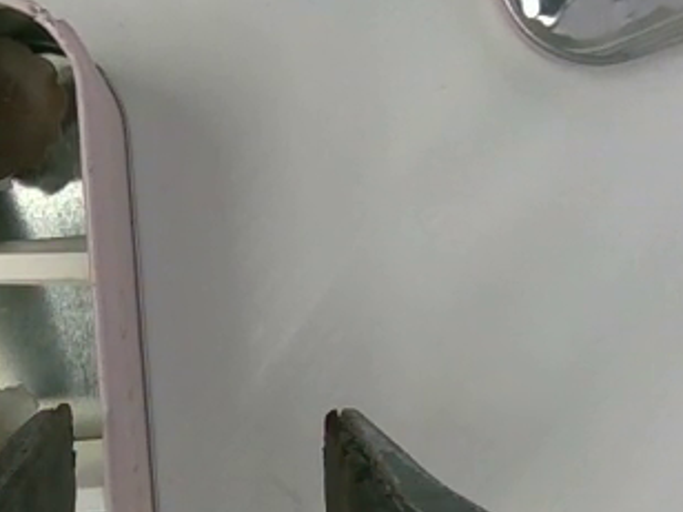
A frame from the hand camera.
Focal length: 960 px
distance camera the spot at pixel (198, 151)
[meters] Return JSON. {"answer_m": 0.218}
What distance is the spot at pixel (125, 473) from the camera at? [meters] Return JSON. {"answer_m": 0.181}
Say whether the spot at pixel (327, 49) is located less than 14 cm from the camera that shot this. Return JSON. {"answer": false}
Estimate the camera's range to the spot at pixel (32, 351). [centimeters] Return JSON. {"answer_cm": 21.3}
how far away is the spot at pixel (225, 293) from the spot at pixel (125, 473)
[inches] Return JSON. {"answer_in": 2.1}
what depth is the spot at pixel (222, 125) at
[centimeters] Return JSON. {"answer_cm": 21.9}
